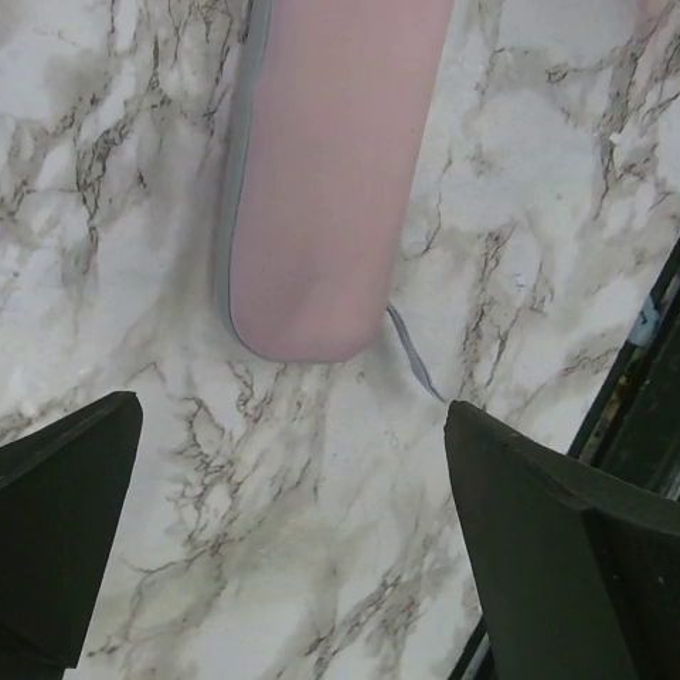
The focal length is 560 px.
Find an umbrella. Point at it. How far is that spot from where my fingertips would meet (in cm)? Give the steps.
Where the fingertips would meet: pixel (287, 416), depth ≈ 14.9 cm
Umbrella: pixel (329, 170), depth ≈ 22.1 cm
Ahead = object depth − fingertip depth = 22.1 − 14.9 = 7.2 cm
Right of the fingertips ≈ 1.4 cm
Down from the fingertips ≈ -8.9 cm
Distance = √(ahead² + right² + down²) = √(7.2² + 1.4² + (-8.9)²) = 11.5 cm
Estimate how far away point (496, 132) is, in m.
0.28
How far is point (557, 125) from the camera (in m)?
0.29
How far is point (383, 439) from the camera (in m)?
0.31
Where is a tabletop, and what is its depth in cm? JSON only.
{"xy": [24, 213], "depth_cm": 23.5}
